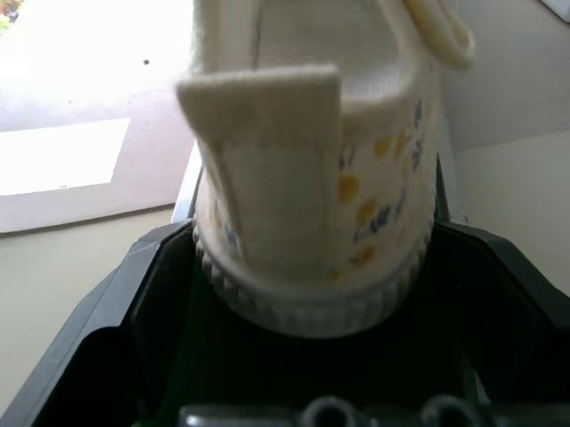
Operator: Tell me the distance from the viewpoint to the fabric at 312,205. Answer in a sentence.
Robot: I'd estimate 58 mm.
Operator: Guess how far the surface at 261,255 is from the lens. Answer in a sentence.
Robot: It's 66 mm away.
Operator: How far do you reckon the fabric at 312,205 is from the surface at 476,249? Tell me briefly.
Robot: Approximately 40 mm.
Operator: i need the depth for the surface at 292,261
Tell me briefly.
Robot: 66 mm.
